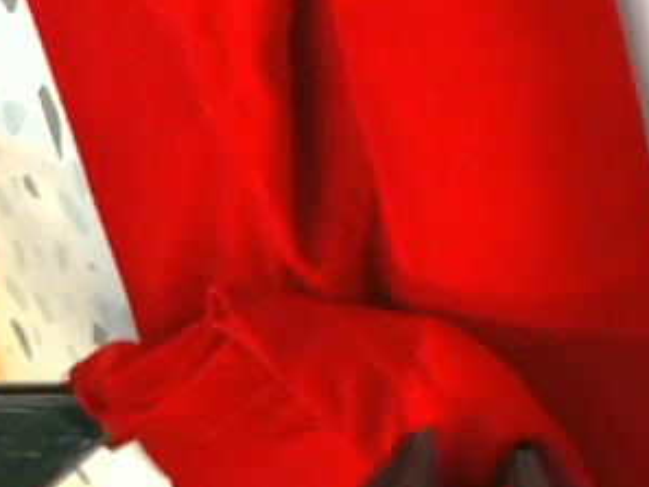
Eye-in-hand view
How far back from the lens is pixel <36, 485>? Tell me briefly. Answer: It's roughly 274 mm from the lens.
How far back from the lens is pixel <304, 223>? Tell me briefly. Answer: It's roughly 196 mm from the lens.
How far back from the lens is the red t-shirt located at <418, 68>? Tell me briefly. Answer: It's roughly 163 mm from the lens.
How far back from the lens is pixel <442, 20>? Tell me briefly. Answer: It's roughly 156 mm from the lens.
How far back from the lens is pixel <608, 267>? Tell me briefly. Answer: It's roughly 153 mm from the lens.
How far back from the lens is pixel <368, 114>? Tell me briefly. Answer: It's roughly 176 mm from the lens.
Which one is more distant from the lens: pixel <40, 363> or pixel <514, 99>? Tell me briefly. Answer: My answer is pixel <40, 363>.
